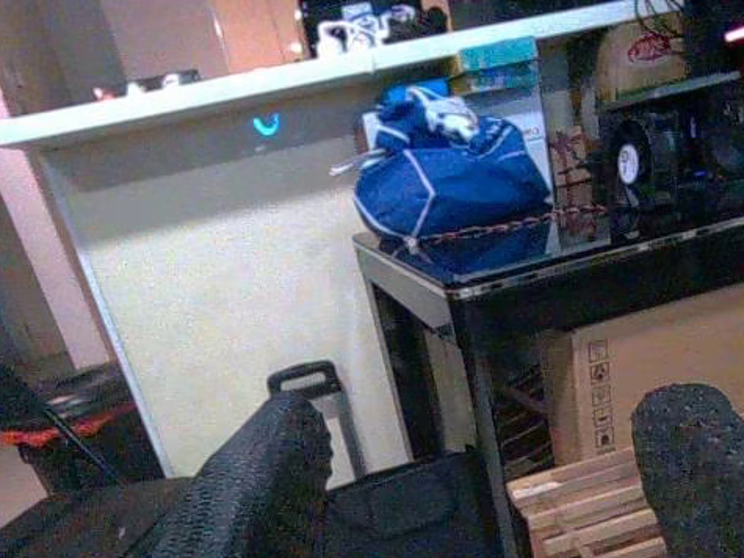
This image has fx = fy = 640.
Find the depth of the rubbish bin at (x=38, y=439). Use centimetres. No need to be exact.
Roughly 138 cm.
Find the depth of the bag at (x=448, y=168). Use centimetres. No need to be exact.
Roughly 96 cm.
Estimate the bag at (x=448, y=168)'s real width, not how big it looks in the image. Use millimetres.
Something like 269 mm.
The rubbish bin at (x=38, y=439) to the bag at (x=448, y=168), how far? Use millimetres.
1064 mm
